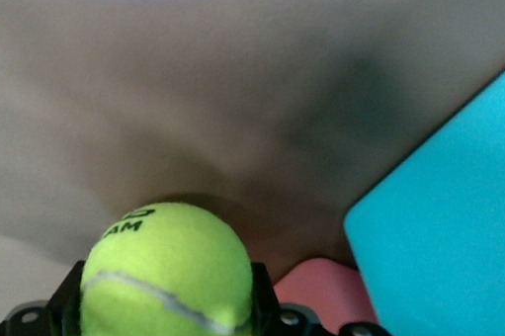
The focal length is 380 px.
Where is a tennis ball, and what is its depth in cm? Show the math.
Pixel: (168, 275)
Edge pixels: (81, 289), (251, 289)
Size in the image = 251 − 81 = 170 px
Real size ≈ 5.7 cm
Depth = focal length × real size / size in the image = 380 × 5.7 / 170 = 12.7 cm
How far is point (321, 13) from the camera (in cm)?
11.9
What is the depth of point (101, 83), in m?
0.127
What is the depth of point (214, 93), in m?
0.132
